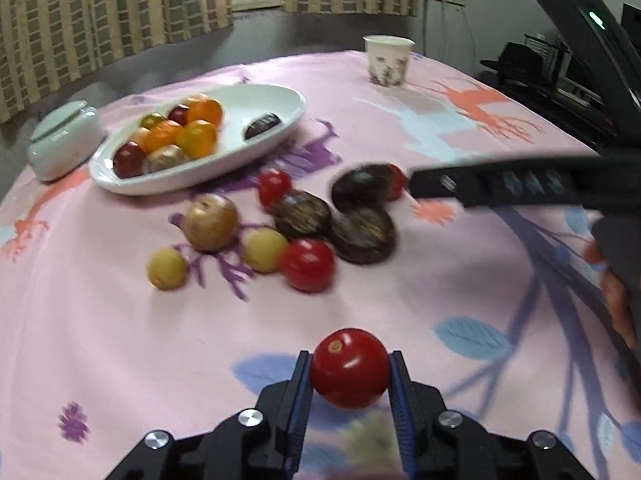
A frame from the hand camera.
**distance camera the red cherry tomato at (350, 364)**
10.3 cm

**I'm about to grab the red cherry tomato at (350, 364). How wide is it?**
2.8 cm

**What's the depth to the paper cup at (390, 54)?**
36.0 cm

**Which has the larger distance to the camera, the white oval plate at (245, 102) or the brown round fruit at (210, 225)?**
the white oval plate

